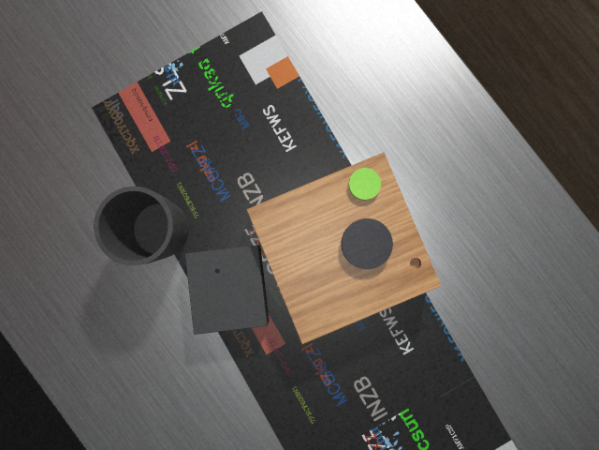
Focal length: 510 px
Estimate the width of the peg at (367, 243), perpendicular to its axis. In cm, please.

5 cm.

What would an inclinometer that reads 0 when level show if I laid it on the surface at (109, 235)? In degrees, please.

88 degrees.

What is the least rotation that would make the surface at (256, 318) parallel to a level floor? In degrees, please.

0 degrees.

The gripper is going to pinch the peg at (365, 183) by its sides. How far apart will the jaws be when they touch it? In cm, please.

3 cm.

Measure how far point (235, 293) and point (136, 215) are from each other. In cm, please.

13 cm.

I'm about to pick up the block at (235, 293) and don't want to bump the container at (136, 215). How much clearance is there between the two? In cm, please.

1 cm.

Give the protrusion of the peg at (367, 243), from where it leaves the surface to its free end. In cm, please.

1 cm.

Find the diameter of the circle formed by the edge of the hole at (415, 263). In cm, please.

1 cm.

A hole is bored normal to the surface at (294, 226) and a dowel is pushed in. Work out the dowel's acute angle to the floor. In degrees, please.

90 degrees.

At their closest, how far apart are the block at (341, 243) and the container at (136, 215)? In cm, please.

6 cm.

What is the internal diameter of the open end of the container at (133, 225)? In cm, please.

6 cm.

